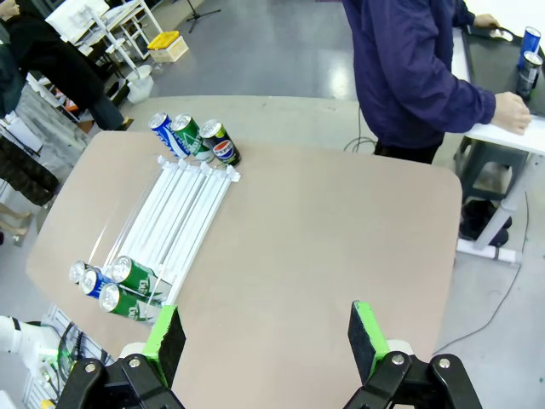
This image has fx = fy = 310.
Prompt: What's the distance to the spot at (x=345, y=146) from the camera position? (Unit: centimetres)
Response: 177.8

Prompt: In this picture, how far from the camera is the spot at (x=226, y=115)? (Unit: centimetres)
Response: 222.6

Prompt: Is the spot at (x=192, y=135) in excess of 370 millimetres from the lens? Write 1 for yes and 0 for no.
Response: 1

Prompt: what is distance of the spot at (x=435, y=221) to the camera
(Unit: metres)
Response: 0.513

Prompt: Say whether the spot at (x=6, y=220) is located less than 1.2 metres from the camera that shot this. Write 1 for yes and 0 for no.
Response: 0

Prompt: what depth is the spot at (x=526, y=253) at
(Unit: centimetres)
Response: 118.1

